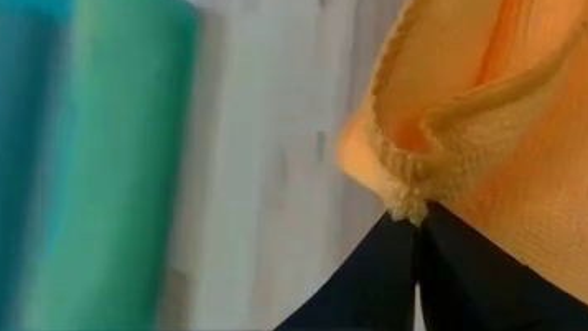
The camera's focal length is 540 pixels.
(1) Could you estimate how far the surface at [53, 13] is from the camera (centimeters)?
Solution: 42.2 centimeters.
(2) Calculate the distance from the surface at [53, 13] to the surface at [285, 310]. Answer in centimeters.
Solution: 30.4 centimeters.
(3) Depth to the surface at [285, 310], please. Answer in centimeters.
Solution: 25.7 centimeters.
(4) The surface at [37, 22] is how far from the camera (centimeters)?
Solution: 43.7 centimeters.
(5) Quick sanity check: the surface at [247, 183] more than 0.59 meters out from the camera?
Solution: No.
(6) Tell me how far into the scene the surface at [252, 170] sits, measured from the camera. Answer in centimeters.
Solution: 28.5 centimeters.
